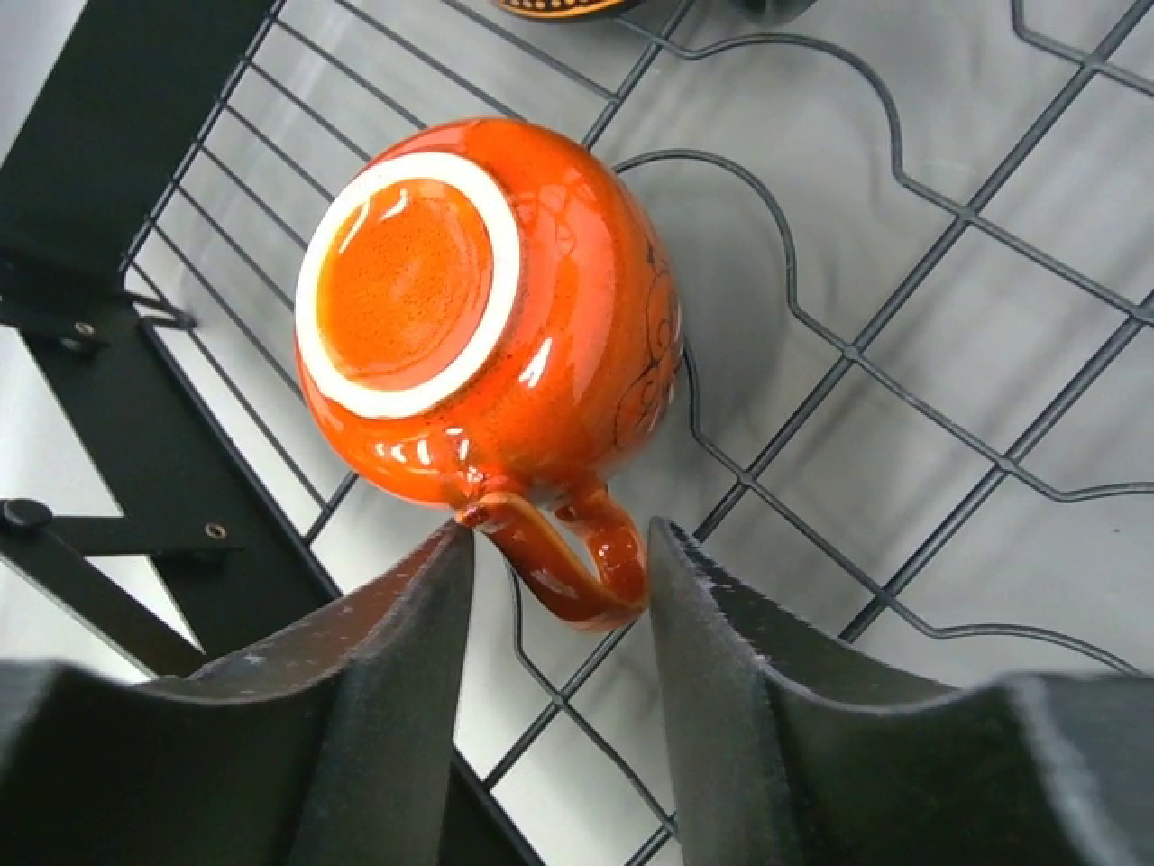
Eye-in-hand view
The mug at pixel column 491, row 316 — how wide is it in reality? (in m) 0.072 meters
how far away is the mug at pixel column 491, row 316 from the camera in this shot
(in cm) 11.8 centimeters
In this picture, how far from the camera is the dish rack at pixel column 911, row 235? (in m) 0.167 meters
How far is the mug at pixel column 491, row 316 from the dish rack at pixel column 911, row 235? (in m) 0.110 meters
